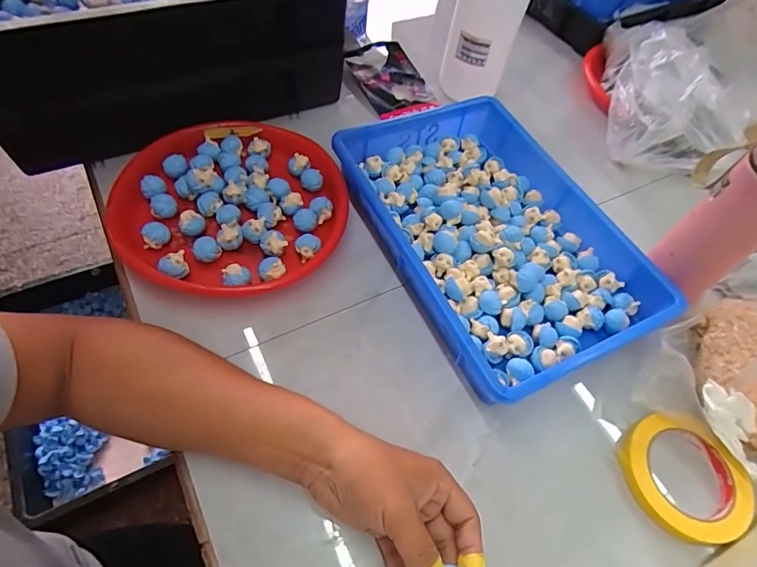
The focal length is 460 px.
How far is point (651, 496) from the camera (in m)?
0.408
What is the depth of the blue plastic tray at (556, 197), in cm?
53.0
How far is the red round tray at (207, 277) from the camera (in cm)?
53.0
